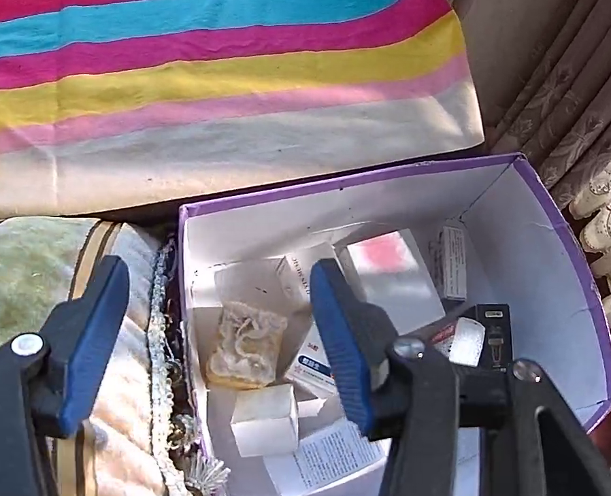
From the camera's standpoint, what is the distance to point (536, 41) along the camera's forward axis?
0.816 m

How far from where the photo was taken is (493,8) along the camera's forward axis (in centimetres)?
68.3

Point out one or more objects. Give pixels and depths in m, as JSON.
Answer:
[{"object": "purple box", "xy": [543, 276], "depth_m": 0.341}, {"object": "yellow sponge", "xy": [245, 345], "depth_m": 0.305}]

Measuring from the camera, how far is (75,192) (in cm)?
23.6

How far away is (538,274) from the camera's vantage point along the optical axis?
34.7 centimetres

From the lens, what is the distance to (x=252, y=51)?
0.326 meters

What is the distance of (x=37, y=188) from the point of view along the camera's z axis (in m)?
0.230

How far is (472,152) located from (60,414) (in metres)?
0.353

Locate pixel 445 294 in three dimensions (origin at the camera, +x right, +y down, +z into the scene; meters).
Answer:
(0.123, 0.044, 0.355)

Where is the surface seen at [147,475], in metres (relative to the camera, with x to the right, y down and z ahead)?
(-0.052, 0.089, 0.133)

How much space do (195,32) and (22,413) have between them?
0.348 meters

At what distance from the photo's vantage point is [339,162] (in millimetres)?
296

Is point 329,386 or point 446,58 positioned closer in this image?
point 329,386

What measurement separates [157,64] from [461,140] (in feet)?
0.864

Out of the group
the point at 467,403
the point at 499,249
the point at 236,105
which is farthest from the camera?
the point at 499,249

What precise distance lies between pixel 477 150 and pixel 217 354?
270 mm

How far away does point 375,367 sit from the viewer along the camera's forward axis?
0.275 feet

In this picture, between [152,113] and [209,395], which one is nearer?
[152,113]
